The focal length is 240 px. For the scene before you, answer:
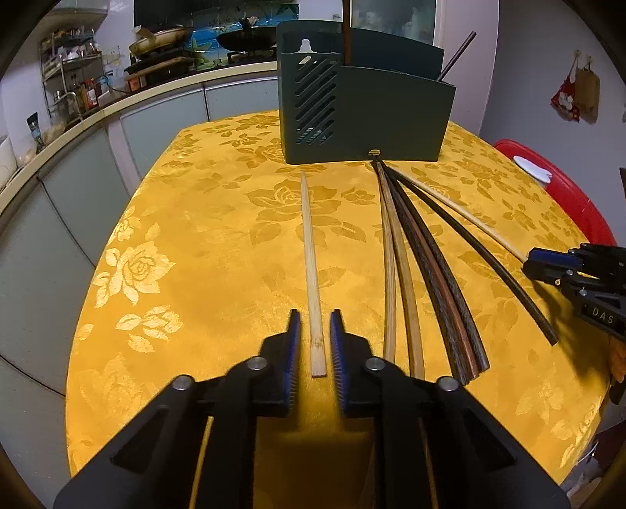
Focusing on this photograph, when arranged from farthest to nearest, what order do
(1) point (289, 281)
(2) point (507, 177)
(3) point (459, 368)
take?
(2) point (507, 177) → (1) point (289, 281) → (3) point (459, 368)

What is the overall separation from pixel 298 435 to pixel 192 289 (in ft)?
0.36

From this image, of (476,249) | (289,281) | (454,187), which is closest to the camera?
(289,281)

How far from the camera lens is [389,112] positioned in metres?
0.22

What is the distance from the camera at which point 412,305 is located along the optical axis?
0.13m

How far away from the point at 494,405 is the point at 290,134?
289 mm

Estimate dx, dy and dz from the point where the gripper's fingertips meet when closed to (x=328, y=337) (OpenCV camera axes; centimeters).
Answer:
(0.9, 0.7, -0.5)

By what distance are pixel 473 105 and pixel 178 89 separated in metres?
1.12

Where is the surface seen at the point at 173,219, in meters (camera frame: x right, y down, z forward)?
(-0.129, -0.038, 0.195)

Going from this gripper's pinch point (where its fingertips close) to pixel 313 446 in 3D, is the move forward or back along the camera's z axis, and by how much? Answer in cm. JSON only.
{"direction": "back", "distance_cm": 4.3}

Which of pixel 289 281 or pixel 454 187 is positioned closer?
pixel 289 281

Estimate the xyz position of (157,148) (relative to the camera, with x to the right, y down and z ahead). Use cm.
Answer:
(-62.6, -45.3, 75.0)

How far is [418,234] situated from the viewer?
0.17 meters

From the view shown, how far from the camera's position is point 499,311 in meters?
0.13

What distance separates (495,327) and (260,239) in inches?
7.13

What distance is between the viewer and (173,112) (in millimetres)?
669

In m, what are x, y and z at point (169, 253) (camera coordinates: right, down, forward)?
(-0.112, -0.006, 0.166)

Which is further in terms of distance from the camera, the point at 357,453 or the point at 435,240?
the point at 435,240

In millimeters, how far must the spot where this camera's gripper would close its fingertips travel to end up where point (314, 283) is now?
28

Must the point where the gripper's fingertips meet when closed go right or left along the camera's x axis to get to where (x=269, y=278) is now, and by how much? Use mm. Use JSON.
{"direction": "left", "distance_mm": 27}

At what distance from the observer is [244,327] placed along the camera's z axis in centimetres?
12.9

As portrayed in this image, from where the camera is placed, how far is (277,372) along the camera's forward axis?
0.08 metres

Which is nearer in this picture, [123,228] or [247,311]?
[247,311]

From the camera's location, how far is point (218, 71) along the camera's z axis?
61.7cm

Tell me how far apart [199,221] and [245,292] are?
9.0 cm

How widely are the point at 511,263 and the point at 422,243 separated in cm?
9.8

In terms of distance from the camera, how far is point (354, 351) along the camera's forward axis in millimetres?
89
